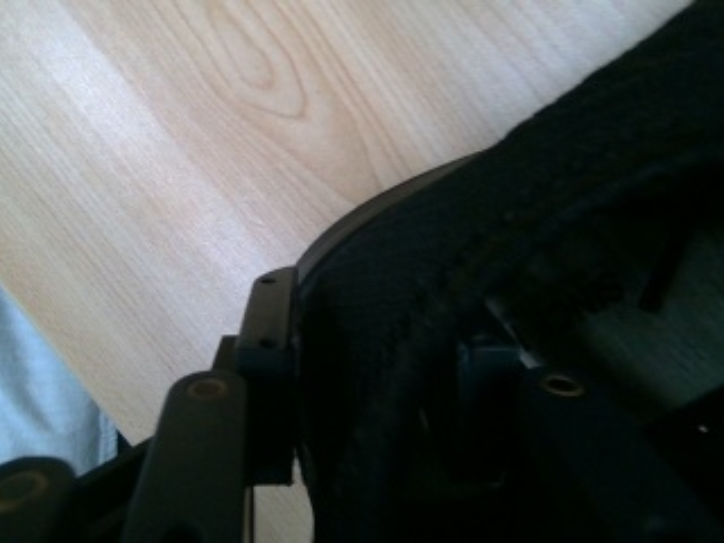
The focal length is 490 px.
The distance between the lens and pixel (596,59) is 6 inches.
The Euclidean distance from pixel (596,59) to pixel (98,360) measures 7 inches.
The estimated distance from pixel (546,73) to pixel (107,365) is 7 inches.
The z-distance from the camera to pixel (98,179) is 6 inches.
The distance between the lens and pixel (105,98) is 6 inches.
